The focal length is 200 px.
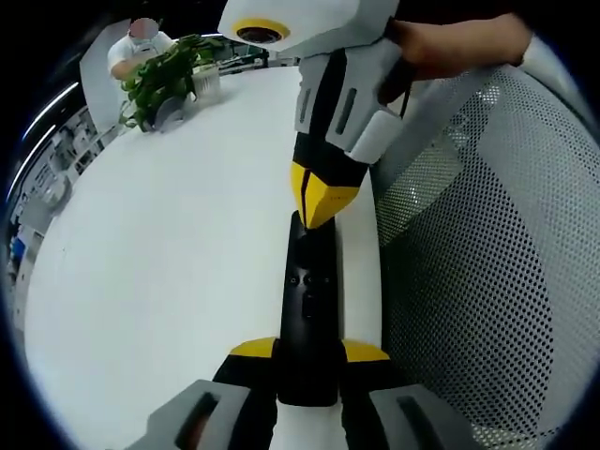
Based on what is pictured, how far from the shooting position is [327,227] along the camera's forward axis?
0.535 feet

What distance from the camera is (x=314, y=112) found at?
10.9 centimetres

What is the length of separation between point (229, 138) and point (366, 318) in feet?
1.08

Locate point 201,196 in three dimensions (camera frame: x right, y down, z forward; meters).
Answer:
(-0.128, -0.052, 0.203)

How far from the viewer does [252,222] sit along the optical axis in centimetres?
18.0

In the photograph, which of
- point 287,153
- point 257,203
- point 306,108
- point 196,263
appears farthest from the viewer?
point 287,153

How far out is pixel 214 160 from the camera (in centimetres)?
24.6

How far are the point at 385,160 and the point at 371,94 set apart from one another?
162 millimetres

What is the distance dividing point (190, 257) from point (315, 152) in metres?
0.14

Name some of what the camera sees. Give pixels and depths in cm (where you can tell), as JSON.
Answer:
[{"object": "long black remote control", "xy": [309, 309], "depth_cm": 12.6}, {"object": "green leafy potted plant", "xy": [164, 80]}, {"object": "broad white round table", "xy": [169, 244], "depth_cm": 16.6}]

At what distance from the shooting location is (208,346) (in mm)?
117

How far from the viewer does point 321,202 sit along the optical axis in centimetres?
11.9

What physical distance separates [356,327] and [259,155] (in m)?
0.24

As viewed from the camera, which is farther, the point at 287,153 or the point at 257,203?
the point at 287,153

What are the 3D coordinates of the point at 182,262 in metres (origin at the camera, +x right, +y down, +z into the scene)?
(-0.119, 0.021, 0.155)

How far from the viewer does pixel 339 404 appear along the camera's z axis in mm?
97

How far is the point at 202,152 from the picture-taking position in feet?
0.87

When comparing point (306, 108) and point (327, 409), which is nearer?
point (327, 409)
